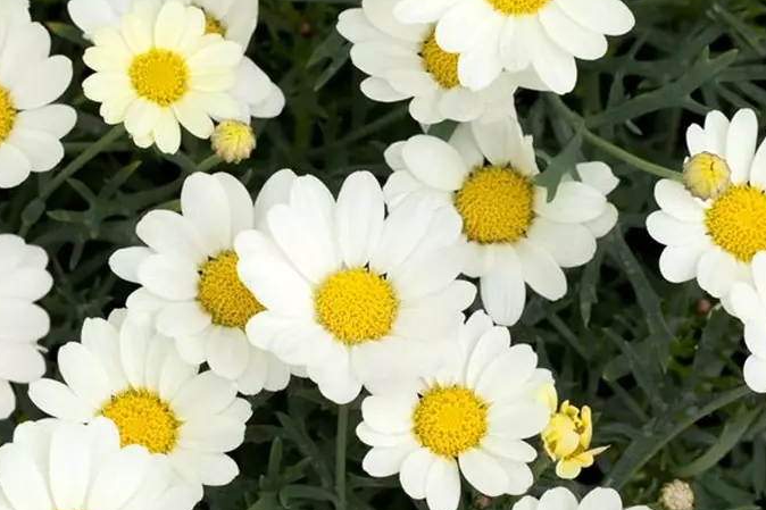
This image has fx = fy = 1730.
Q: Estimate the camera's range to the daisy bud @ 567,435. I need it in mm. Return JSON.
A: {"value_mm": 316}
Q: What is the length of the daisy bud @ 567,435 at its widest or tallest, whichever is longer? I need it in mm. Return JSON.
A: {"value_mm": 17}
